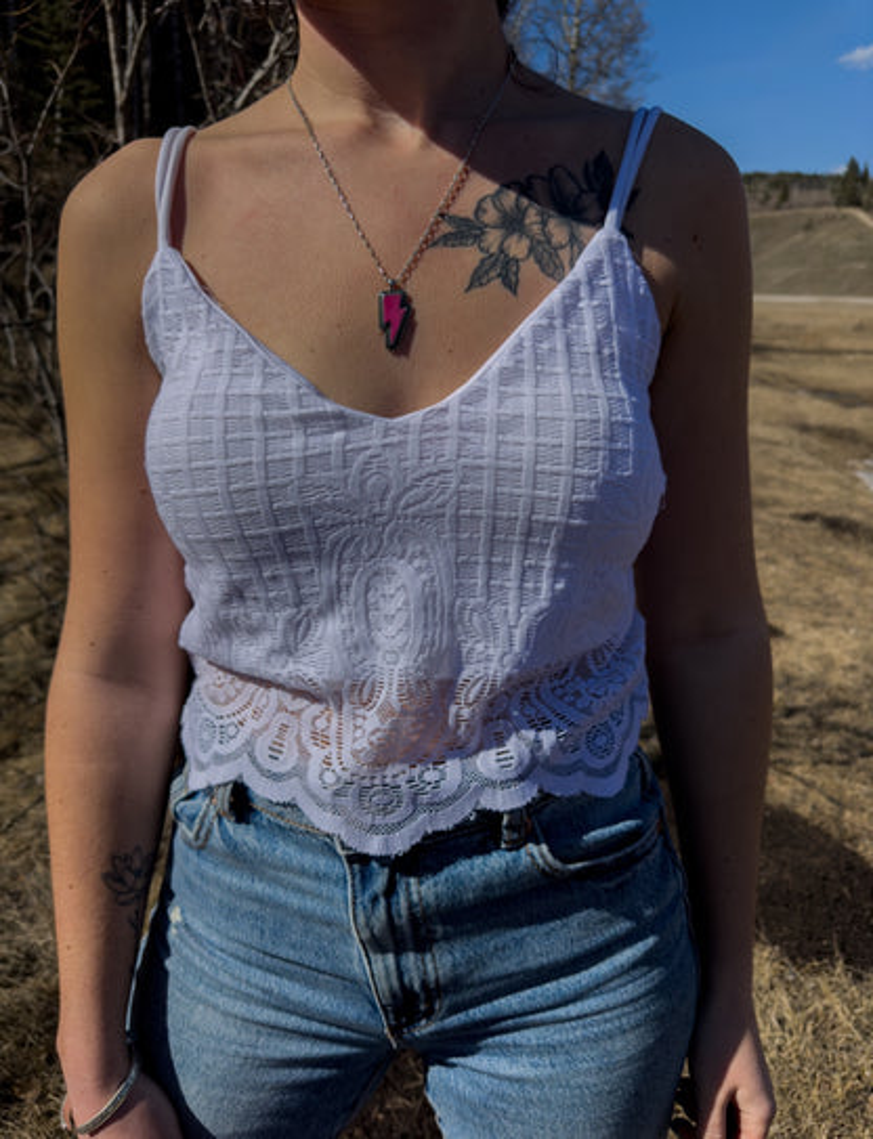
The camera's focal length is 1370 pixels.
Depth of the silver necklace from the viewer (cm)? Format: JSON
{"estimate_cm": 84.2}
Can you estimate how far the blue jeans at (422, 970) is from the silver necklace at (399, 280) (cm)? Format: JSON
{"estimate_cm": 42.0}
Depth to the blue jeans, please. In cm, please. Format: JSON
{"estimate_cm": 82.6}
